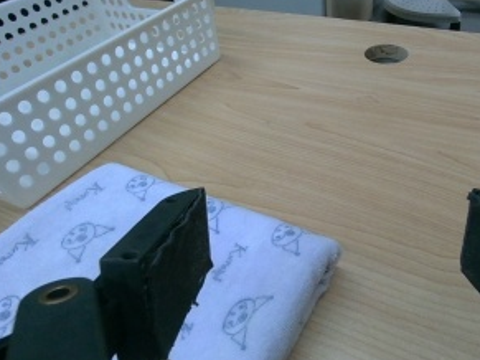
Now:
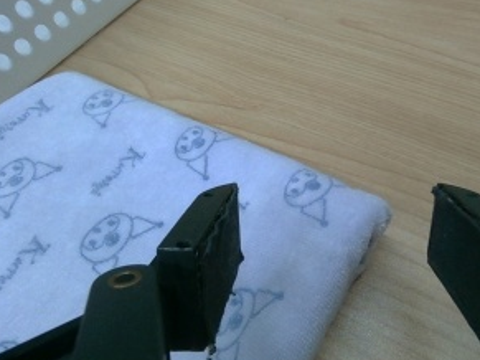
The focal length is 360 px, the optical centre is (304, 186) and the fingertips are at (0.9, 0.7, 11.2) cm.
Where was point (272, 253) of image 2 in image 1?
[264, 274]
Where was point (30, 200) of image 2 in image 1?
[94, 250]
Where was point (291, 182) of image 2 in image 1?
[275, 232]
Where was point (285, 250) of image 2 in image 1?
[273, 271]
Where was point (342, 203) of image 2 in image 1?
[308, 242]
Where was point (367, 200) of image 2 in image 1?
[324, 240]
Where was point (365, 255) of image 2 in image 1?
[324, 275]
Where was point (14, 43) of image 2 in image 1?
[69, 143]
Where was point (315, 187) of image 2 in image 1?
[291, 234]
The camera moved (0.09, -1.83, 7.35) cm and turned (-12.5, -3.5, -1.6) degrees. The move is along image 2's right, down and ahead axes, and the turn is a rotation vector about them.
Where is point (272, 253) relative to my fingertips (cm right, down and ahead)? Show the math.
Match in image 1: (264, 274)
Lens distortion: small
Corrected for the turn = (264, 274) rotated by (12.5, 3.5, 1.6) degrees = (286, 193)
Disparity in y = 193 - 253 = -60 px
Pixels from centre = 193 - 186 = 7 px
Depth = (focal length × move down - pixels from centre × move ahead) / disparity = (360 × (-1.83) - 7 × 7.35) / (-60) = (-658.8 - 51.45) / (-60) = -710.25 / (-60) = 11.8 cm
Right of the camera = (x - centre x) × depth / focal length = (272 - 304) × 11.8 / 360 = -1.0 cm
Down from the camera = (y - centre y) × depth / focal length = (253 - 186) × 11.8 / 360 = 2.2 cm
Offset = (right, down, depth) - fingertips = (-1.0, 2.2, 11.8) - (0.9, 0.7, 11.2) = (-1.9, 1.5, 0.6) cm
Between the fingers? maybe
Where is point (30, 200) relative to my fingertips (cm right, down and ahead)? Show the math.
Match in image 1: (94, 250)
Lens distortion: small
Corrected for the turn = (94, 250) rotated by (12.5, 3.5, 1.6) degrees = (124, 165)
Disparity in x = 124 - 30 = 94 px
Pixels from centre = 124 - 304 = -180 px
Depth = (focal length × move right - pixels from centre × move ahead) / disparity = (360 × 0.09 - (-180) × 7.35) / 94 = (32.4 - (-1323)) / 94 = 1355.4 / 94 = 14.4 cm
Right of the camera = (x - centre x) × depth / focal length = (30 - 304) × 14.4 / 360 = -11.0 cm
Down from the camera = (y - centre y) × depth / focal length = (200 - 186) × 14.4 / 360 = 0.6 cm
Offset = (right, down, depth) - fingertips = (-11.0, 0.6, 14.4) - (0.9, 0.7, 11.2) = (-11.9, -0.1, 3.2) cm
Between the fingers? no
